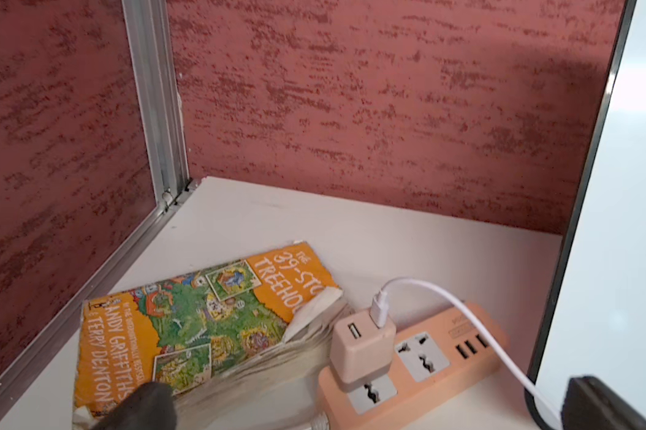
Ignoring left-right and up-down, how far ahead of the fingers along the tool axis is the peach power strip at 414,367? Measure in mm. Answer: 152
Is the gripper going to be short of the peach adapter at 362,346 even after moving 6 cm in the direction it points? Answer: Yes
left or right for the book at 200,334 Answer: left
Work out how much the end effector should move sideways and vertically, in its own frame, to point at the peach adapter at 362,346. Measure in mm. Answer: 4 left / 138 down
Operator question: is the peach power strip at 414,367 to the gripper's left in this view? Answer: No
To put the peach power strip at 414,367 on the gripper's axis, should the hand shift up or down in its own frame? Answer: down
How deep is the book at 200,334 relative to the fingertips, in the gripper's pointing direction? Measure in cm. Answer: 16.6
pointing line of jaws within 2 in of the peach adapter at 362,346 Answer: No
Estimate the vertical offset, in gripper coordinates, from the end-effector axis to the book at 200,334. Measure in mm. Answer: 165 down
